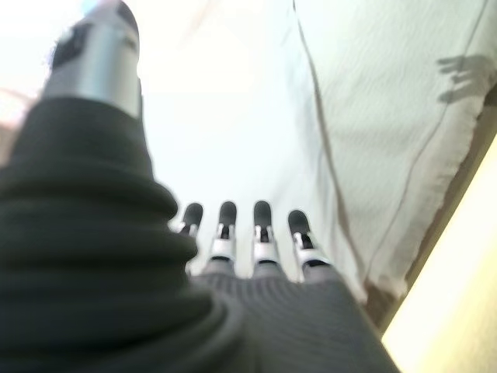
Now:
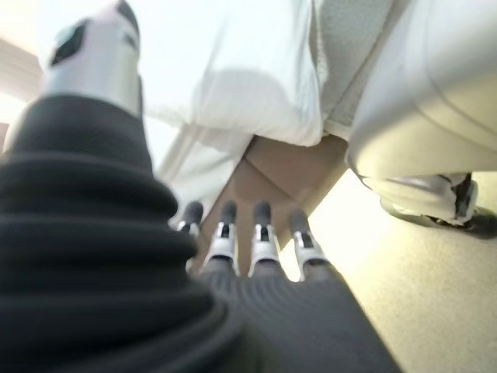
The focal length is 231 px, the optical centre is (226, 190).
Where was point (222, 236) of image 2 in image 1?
on the gripper
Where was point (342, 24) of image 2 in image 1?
[369, 214]
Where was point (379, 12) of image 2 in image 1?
[397, 204]
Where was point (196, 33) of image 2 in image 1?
hidden
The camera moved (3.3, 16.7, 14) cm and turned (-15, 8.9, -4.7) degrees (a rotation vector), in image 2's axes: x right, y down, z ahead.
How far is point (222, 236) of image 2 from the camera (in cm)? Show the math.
Same point in image 1: it moves with the camera, so can't triangulate
Estimated depth ≈ 14.7 cm
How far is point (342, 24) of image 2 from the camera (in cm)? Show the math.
Same point in image 1: (369, 214)
Lens distortion: small
Without the rotation = (369, 214) rotated by (15, -8.9, 4.7) degrees = (324, 163)
Disparity in y = 163 - 24 = 139 px
Pixels from centre = 163 - 190 = -27 px
Depth = (focal length · move down - pixels from centre · move ahead) / disparity = (231 · 16.7 - (-27) · 14) / 139 = (3857.7 - (-378)) / 139 = 4235.7 / 139 = 30.5 cm
